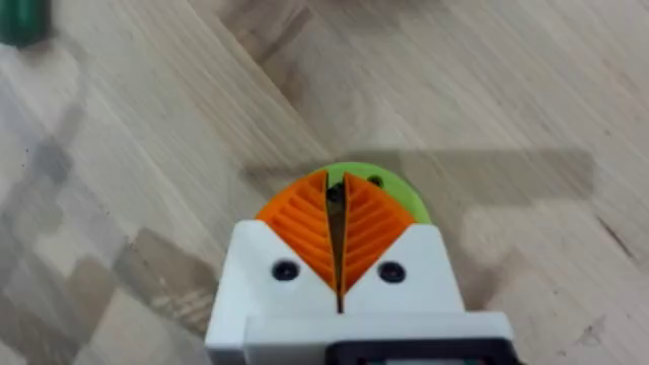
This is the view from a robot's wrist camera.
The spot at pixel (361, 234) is 3.5 inches above the table.
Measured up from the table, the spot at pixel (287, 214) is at 3.2 inches.
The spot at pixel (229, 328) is 5.2 inches above the table.
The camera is 8.7 inches above the table.
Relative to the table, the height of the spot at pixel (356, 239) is 3.6 inches.
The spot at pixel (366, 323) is 5.4 inches above the table.
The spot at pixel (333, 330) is 5.5 inches above the table.
